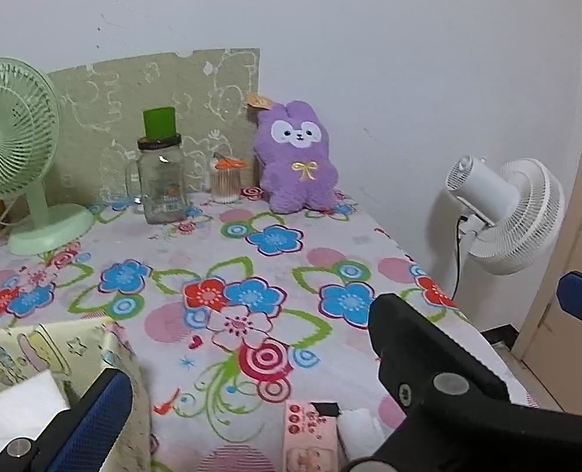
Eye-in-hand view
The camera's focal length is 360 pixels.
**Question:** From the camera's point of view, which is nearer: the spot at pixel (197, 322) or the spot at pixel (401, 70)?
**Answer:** the spot at pixel (197, 322)

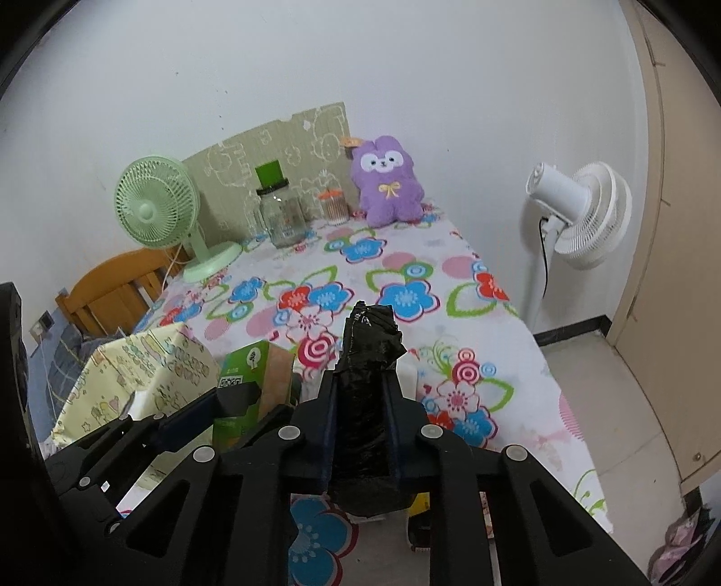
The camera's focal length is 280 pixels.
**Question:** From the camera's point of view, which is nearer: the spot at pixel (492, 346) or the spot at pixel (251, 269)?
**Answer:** the spot at pixel (492, 346)

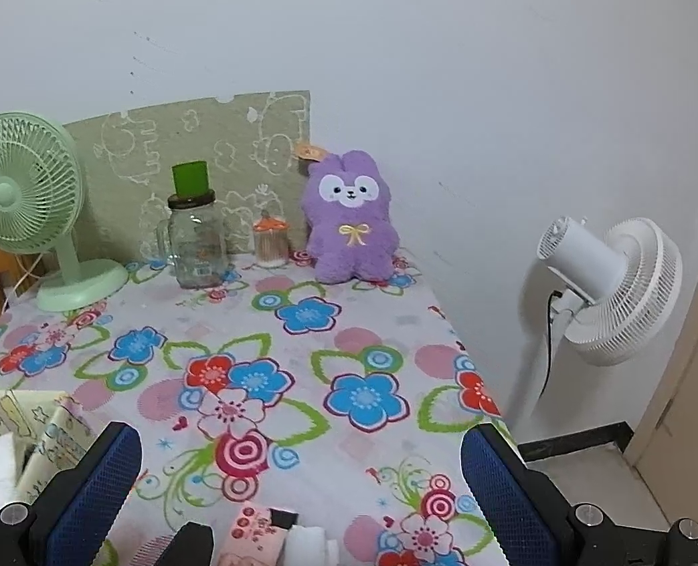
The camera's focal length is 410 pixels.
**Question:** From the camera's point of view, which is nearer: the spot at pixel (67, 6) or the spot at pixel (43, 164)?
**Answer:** the spot at pixel (43, 164)

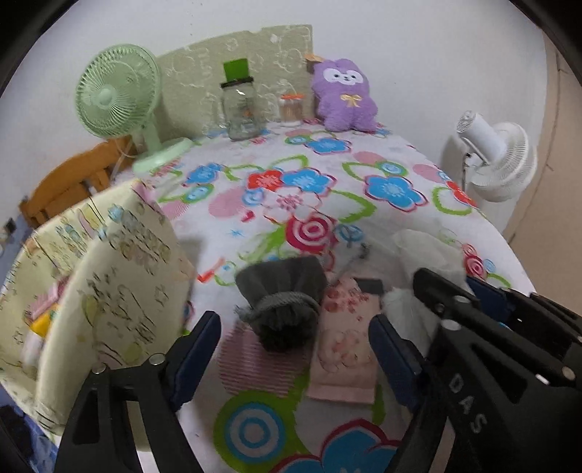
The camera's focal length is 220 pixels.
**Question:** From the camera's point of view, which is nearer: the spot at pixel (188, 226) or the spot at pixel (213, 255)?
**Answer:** the spot at pixel (213, 255)

